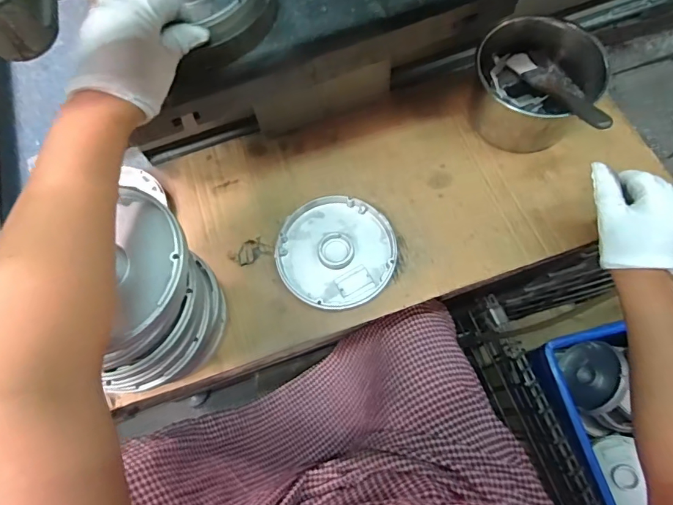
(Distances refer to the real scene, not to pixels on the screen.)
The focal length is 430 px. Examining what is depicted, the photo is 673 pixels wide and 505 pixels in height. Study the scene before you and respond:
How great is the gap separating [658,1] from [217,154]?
2.237 feet

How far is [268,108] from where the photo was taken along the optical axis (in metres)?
0.541

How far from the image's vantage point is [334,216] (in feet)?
1.761

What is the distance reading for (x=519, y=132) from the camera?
532mm

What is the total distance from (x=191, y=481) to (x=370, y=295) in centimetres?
29.5

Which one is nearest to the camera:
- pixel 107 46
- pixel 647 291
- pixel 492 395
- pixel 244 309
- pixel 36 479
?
pixel 36 479

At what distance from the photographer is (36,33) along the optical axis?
18.5 cm

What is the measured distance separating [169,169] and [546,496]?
24.42 inches

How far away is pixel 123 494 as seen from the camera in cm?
24.6

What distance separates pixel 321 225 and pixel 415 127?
192 millimetres

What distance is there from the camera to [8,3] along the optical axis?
170 mm

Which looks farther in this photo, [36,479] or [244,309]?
[244,309]

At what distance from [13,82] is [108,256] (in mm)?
799

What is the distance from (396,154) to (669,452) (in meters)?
0.424

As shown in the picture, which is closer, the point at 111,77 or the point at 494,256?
the point at 111,77

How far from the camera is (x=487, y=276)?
500mm

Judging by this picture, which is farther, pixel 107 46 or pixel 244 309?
pixel 244 309

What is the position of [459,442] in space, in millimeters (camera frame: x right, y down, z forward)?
(148, 229, 520)

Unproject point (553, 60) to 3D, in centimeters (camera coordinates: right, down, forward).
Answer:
(27.5, -24.3, 54.6)

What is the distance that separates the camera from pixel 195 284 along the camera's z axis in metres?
0.384

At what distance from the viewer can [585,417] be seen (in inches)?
34.63

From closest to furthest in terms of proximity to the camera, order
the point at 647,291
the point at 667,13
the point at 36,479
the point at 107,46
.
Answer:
the point at 36,479
the point at 107,46
the point at 647,291
the point at 667,13

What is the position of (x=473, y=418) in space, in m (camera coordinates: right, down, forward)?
(0.173, 0.210, 0.546)
